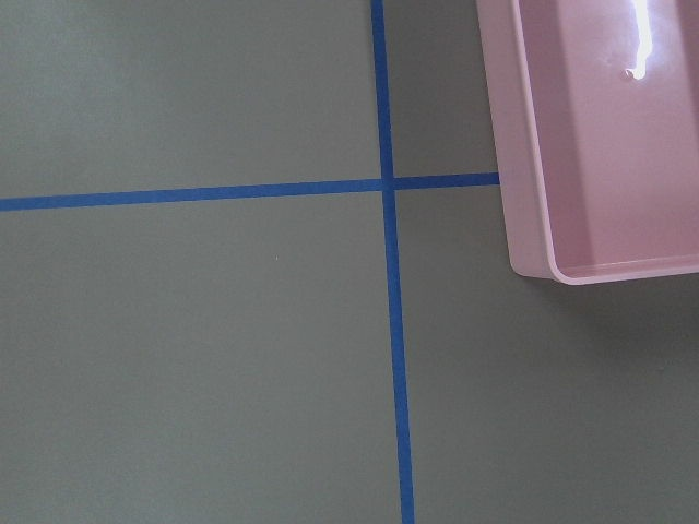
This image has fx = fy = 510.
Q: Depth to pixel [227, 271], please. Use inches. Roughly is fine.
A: about 16 inches
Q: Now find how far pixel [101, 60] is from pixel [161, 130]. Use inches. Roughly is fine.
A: about 3 inches
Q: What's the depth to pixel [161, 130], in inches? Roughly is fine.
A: about 16 inches
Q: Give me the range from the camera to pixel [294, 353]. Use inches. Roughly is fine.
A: about 16 inches
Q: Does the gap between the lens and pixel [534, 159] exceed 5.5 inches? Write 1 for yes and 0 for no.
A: 1
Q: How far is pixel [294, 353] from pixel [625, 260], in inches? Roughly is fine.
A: about 11 inches
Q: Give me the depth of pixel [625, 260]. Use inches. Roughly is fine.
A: about 16 inches
